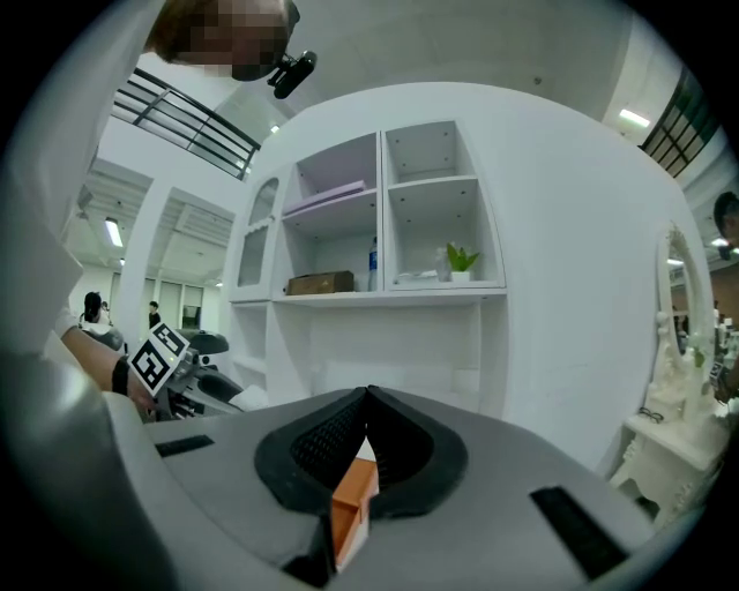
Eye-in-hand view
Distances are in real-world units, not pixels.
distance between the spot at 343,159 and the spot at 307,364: 35.8 in
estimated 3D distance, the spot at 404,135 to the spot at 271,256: 26.4 in
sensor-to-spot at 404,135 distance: 20.0 in
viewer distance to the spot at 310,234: 28.8 in
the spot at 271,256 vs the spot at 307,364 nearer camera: the spot at 271,256
